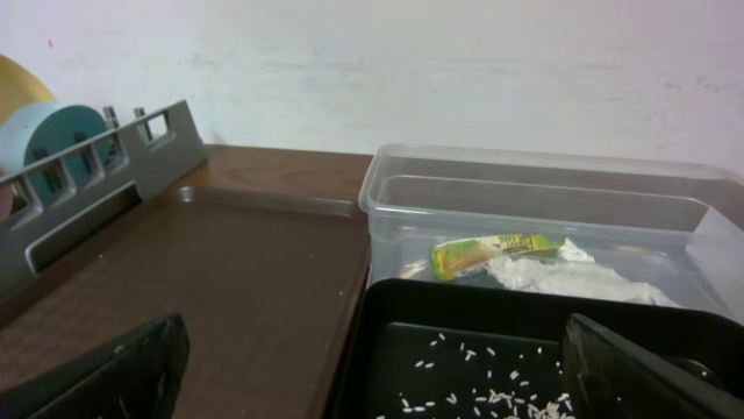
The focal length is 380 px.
### How far is the brown tray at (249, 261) laterally from where the fingertips are?
Left 4.9 inches.

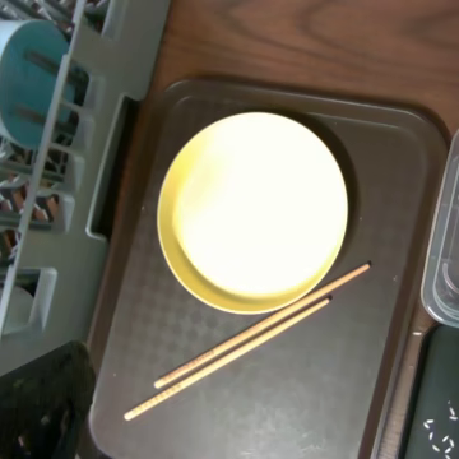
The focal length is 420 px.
### How far is the chopstick at (228, 344) laterally from where the fingertips are?
Left 2.4 inches.

